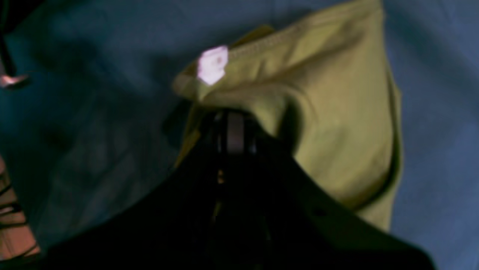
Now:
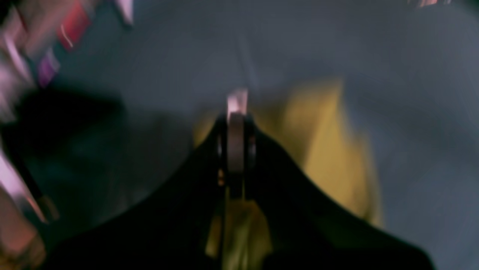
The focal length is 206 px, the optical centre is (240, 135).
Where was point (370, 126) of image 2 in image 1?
[408, 71]
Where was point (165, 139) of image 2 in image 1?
[159, 59]
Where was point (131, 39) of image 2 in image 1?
out of view
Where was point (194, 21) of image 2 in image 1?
out of view
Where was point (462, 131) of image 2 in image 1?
out of view
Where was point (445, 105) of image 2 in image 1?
out of view
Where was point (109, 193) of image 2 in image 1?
[85, 115]
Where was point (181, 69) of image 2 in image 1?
out of view
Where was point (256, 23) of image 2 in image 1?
out of view
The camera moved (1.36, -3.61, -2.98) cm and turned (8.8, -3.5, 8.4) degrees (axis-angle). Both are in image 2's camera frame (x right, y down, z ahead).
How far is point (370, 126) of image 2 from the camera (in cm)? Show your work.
In image 1: (408, 71)
Lens distortion: small
Corrected for the turn = (408, 71) rotated by (-8.8, 3.5, -8.4) degrees = (413, 77)
Parallax in y = 77 - 126 = -49 px
Pixels from centre = 77 - 135 = -58 px
Depth = (focal length × move down - pixels from centre × move ahead) / parallax = (206 × (-3.61) - (-58) × (-2.98)) / (-49) = (-743.66 - 172.84) / (-49) = -916.5 / (-49) = 18.7 cm
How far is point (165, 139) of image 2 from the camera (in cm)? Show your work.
In image 1: (159, 59)
Lens distortion: small
Corrected for the turn = (159, 59) rotated by (-8.8, 3.5, -8.4) degrees = (169, 105)
Parallax in y = 105 - 139 = -34 px
Pixels from centre = 105 - 135 = -30 px
Depth = (focal length × move down - pixels from centre × move ahead) / parallax = (206 × (-3.61) - (-30) × (-2.98)) / (-34) = (-743.66 - 89.4) / (-34) = -833.06 / (-34) = 24.5 cm
